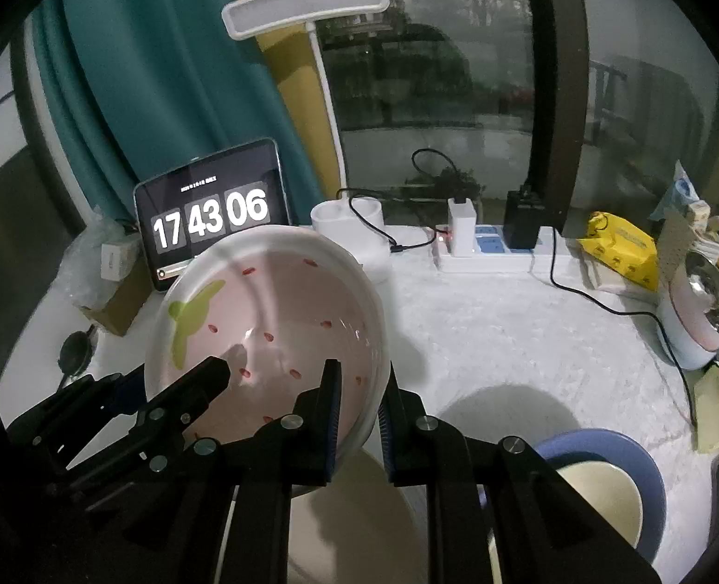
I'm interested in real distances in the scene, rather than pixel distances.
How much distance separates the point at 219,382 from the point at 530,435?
0.807ft

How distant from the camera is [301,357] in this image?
154mm

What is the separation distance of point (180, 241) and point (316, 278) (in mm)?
333

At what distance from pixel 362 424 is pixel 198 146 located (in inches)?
17.46

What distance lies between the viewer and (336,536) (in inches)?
6.39

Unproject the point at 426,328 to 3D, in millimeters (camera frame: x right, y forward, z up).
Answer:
(71, 296, -38)

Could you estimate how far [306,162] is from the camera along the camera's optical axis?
0.348 meters

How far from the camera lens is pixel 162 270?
1.196 feet

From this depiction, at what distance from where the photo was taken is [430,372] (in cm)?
26.0

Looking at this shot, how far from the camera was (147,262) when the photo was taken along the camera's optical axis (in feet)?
1.174

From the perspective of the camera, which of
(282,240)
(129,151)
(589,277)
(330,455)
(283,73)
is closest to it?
(330,455)

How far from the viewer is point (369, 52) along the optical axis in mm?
1214

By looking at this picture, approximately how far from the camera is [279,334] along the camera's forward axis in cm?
16.0

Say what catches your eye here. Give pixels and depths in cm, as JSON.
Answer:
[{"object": "pink bowl", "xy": [268, 332], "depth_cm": 16.0}, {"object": "cream plate", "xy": [361, 513], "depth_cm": 17.3}]

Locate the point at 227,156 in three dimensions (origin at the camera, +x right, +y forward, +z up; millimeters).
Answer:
(-182, 330, 187)

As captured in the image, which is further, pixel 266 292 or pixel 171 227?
pixel 171 227

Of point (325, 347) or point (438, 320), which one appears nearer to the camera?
point (325, 347)

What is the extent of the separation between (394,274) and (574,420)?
0.270m
